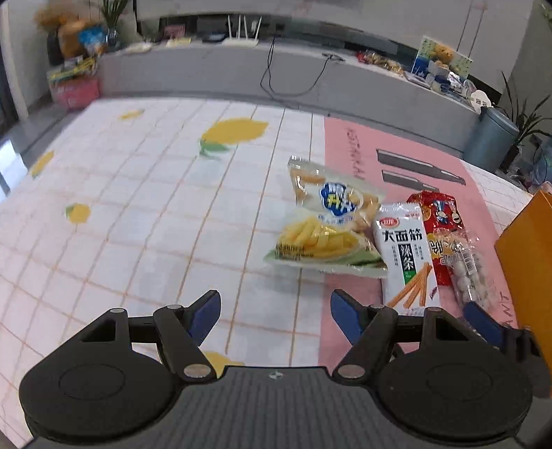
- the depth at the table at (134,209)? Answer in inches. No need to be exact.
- Roughly 10in from the viewpoint.
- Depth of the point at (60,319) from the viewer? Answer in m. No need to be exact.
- Depth: 0.17m.
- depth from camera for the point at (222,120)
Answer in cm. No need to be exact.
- Roughly 39cm.
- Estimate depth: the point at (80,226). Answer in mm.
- Looks like 232mm.
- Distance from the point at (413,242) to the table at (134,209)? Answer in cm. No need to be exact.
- The distance is about 29cm.
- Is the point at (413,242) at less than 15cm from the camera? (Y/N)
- N
